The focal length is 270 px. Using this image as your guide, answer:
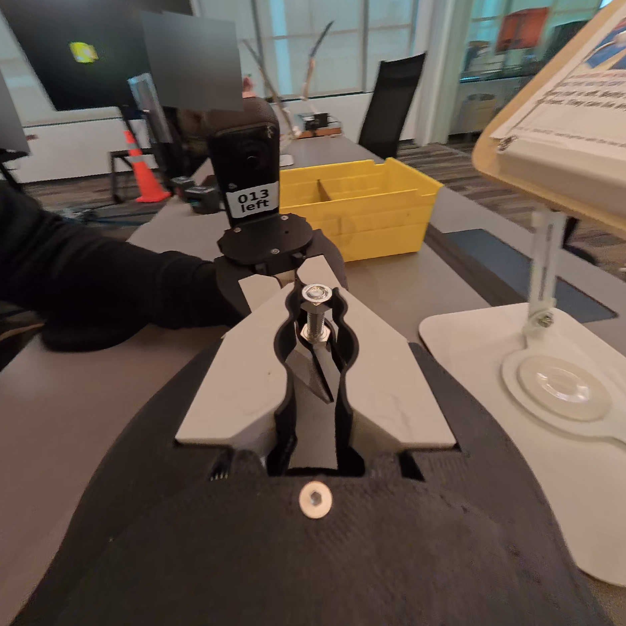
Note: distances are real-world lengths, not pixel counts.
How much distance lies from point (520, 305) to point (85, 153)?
551.3 cm

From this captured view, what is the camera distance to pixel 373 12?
12.356 ft

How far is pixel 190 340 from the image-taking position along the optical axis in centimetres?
32.2

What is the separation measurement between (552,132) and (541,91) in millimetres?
61

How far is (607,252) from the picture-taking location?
1637mm

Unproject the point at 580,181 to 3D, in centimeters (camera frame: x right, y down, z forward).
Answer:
(14.2, -6.9, 14.3)

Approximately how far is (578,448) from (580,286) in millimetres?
245

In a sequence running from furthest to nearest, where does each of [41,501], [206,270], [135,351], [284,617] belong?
[135,351] → [206,270] → [41,501] → [284,617]

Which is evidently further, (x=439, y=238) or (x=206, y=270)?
(x=439, y=238)

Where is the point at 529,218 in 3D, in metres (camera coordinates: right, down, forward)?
(1.662, -0.720, 2.074)

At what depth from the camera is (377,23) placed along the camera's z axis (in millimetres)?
3833

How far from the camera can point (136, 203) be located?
3288mm

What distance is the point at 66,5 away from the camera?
247.5 centimetres

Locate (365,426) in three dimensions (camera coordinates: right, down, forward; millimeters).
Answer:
(13, 29, 67)

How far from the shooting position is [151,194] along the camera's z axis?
10.700ft

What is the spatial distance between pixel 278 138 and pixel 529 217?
2642 mm

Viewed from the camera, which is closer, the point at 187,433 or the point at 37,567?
the point at 187,433

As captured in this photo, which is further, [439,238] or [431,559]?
[439,238]

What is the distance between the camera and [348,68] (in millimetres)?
4102

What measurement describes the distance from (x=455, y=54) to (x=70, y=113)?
5.283 meters

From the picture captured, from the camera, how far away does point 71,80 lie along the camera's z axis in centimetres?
277.8

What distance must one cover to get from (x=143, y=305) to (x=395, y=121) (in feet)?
4.961

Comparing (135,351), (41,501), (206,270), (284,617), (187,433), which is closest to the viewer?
(284,617)
